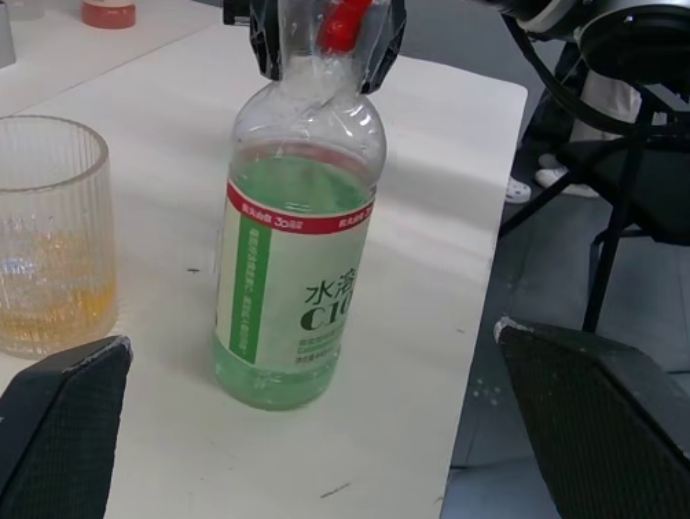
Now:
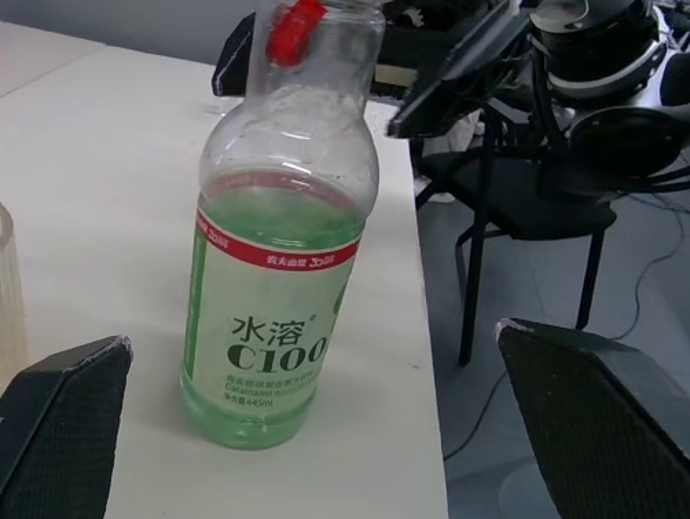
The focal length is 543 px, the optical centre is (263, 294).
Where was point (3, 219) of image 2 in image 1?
[101, 150]
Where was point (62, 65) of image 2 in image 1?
[193, 31]
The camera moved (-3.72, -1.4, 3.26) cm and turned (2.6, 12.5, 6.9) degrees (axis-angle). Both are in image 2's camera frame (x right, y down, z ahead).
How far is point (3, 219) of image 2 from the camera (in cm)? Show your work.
In image 1: (101, 150)
Lens distortion: small
With the camera's turn undone = (101, 150) rotated by (-2.6, -12.5, -6.9) degrees = (-53, 193)
Disparity in x = -53 - 3 = -56 px
Pixels from centre = -53 - 263 = -316 px
Depth = (focal length * move right - pixels from centre * move ahead) / disparity = (543 * (-3.72) - (-316) * 3.26) / (-56) = (-2019.96 - (-1030.16)) / (-56) = -989.8 / (-56) = 17.7 cm
